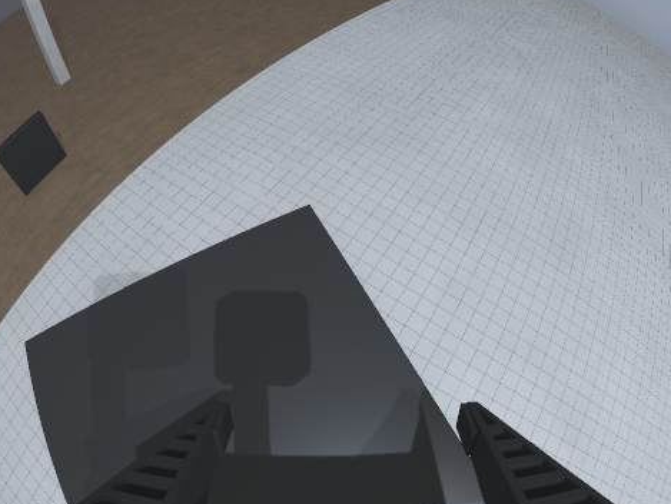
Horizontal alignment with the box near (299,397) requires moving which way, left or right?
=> left
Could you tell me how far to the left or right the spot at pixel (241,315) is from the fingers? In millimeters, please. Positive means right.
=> -48
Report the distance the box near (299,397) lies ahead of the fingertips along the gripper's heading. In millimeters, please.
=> 28
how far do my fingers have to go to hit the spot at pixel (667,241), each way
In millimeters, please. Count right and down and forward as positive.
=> +298, -34, +150
